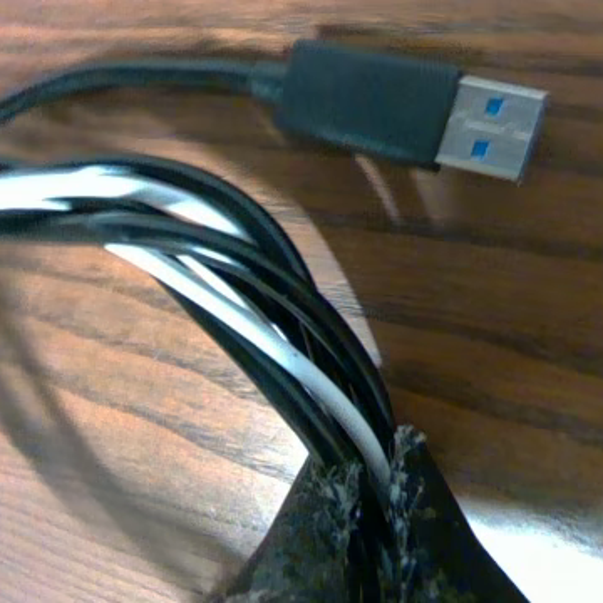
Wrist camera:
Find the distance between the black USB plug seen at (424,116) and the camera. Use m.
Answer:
0.083 meters
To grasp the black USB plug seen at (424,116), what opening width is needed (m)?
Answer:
0.015 meters
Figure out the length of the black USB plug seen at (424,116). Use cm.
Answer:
4.1 centimeters
